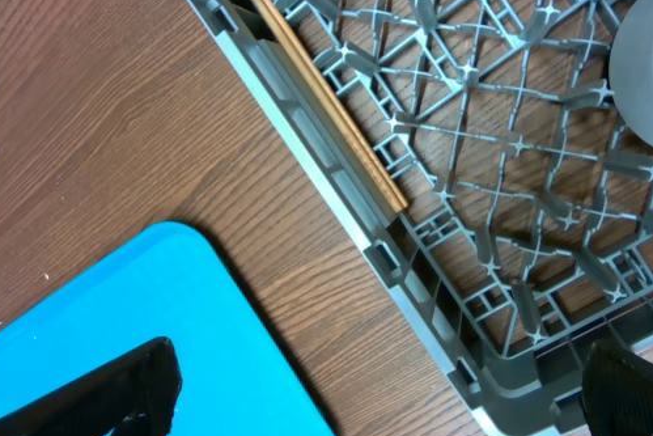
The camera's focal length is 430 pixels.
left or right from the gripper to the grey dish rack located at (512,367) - Right.
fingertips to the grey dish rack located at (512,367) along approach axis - 17.9 centimeters.
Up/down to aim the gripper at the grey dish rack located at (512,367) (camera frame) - Down.
